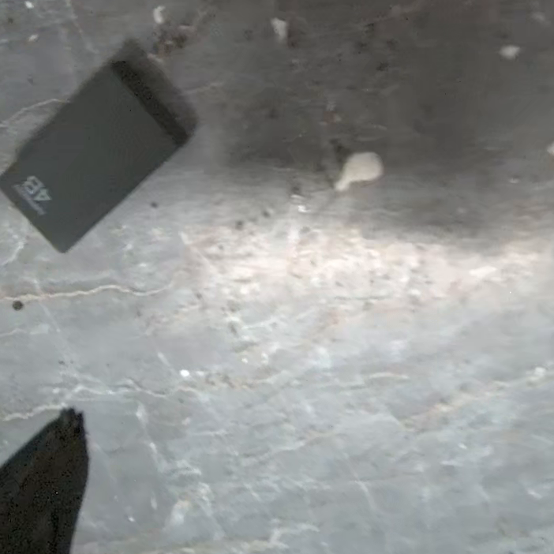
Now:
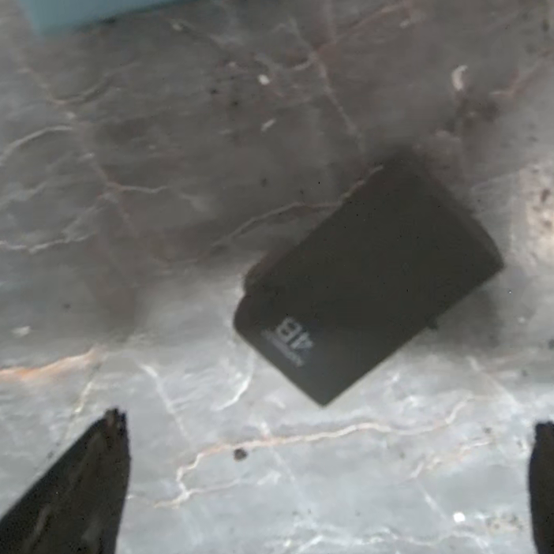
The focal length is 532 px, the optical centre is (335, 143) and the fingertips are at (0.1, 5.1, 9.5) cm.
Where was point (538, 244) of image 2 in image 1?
[221, 144]
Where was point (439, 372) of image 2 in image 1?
[161, 243]
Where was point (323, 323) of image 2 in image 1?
[58, 182]
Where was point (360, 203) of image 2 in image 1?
[85, 95]
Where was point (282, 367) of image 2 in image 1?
[29, 216]
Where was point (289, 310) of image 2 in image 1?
[33, 171]
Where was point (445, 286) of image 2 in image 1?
[144, 162]
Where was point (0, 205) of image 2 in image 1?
out of view
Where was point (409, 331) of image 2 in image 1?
[122, 195]
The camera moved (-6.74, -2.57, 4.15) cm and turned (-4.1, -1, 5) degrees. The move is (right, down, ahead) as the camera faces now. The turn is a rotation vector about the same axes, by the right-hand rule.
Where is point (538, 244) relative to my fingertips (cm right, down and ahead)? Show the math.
Match in image 1: (221, 144)
Lens distortion: small
Without the rotation = (221, 144) rotated by (4.1, 1, -5) degrees = (229, 116)
Parallax in x = 229 - 538 = -309 px
Pixels from centre = 229 - 335 = -106 px
Depth = (focal length × move right - pixels from centre × move ahead) / parallax = (532 × (-6.74) - (-106) × 4.15) / (-309) = (-3585.68 - (-439.9)) / (-309) = -3145.78 / (-309) = 10.2 cm
Right of the camera = (x - centre x) × depth / focal length = (538 - 335) × 10.2 / 532 = 3.9 cm
Down from the camera = (y - centre y) × depth / focal length = (244 - 143) × 10.2 / 532 = 1.9 cm
From the fingertips = (right, down, depth) - fingertips = (3.9, 1.9, 10.2) - (0.1, 5.1, 9.5) = (3.8, -3.2, 0.7) cm
Would the fingertips close on that exact spot? no
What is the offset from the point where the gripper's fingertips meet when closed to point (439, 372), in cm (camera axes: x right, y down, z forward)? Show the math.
Match in image 1: (161, 243)
Lens distortion: small
Without the rotation = (161, 243) rotated by (4.1, 1, -5) degrees = (181, 218)
Parallax in x = 181 - 439 = -258 px
Pixels from centre = 181 - 335 = -154 px
Depth = (focal length × move right - pixels from centre × move ahead) / parallax = (532 × (-6.74) - (-154) × 4.15) / (-258) = (-3585.68 - (-639.1)) / (-258) = -2946.58 / (-258) = 11.4 cm
Right of the camera ≈ 2.3 cm
Down from the camera ≈ 4.6 cm
From the fingertips = (right, down, depth) - fingertips = (2.3, 4.6, 11.4) - (0.1, 5.1, 9.5) = (2.2, -0.5, 1.9) cm
Would the fingertips close on that exact spot? no
